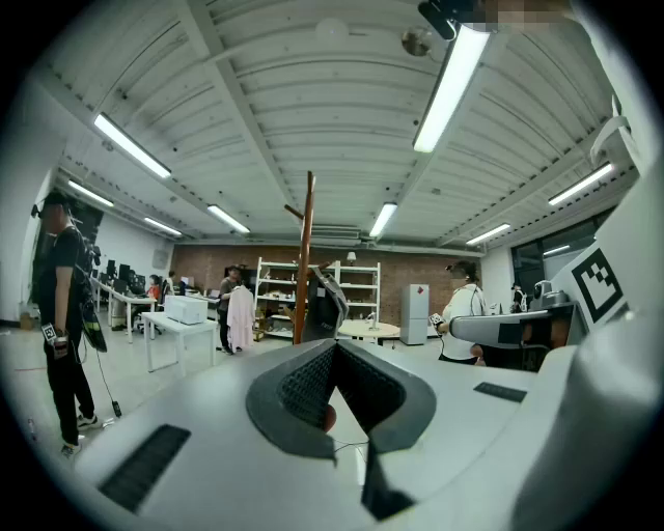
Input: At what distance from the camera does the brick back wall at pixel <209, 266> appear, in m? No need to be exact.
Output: Roughly 4.11 metres
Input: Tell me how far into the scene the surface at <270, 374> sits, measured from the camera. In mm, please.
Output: Roughly 59 millimetres
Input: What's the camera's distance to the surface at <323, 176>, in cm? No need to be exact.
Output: Roughly 211 centimetres
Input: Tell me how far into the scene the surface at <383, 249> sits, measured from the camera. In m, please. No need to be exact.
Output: Roughly 4.05 metres
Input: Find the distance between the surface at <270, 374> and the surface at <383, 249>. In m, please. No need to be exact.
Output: Roughly 4.25 metres
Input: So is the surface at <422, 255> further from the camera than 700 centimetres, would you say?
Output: No
